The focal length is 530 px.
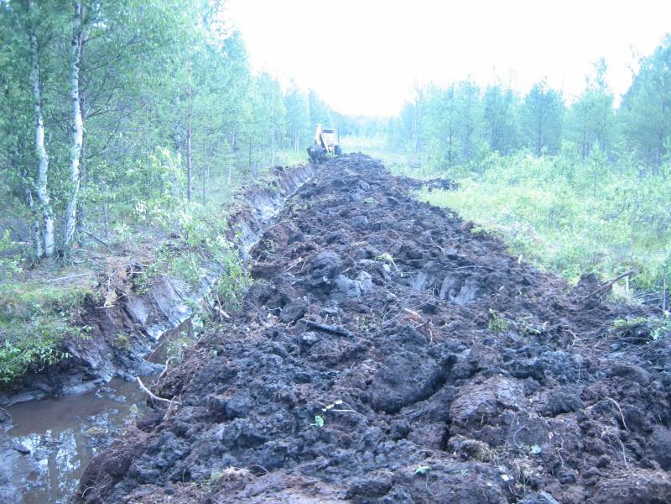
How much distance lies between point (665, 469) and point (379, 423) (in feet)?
7.55

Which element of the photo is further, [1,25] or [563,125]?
[563,125]

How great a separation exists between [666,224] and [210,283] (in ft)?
40.5

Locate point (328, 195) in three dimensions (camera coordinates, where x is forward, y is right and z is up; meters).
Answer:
(19.94, -0.27, 2.13)

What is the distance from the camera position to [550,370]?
216 inches

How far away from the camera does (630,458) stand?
4.11 metres

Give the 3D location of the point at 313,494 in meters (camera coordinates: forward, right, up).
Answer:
(3.94, -0.17, -1.80)

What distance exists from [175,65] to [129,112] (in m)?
3.07

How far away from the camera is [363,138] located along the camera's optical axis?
76812 mm

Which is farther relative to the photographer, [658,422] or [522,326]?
[522,326]

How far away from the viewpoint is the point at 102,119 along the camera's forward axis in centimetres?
1380

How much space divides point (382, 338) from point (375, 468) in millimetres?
2502

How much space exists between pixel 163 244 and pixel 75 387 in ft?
8.79

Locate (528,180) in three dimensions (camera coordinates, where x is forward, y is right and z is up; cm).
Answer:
(2278, 832, 309)

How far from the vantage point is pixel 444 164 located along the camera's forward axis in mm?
33812

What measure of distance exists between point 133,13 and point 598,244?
1189 centimetres

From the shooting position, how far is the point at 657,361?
5730mm

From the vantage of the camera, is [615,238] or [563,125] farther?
[563,125]

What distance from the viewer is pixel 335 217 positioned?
15430 millimetres

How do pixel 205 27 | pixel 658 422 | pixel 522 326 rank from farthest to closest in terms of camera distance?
pixel 205 27 > pixel 522 326 > pixel 658 422

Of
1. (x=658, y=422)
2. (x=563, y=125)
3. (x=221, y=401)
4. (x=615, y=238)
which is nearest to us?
(x=658, y=422)

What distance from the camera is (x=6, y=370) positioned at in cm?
736

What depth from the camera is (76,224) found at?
40.4 feet
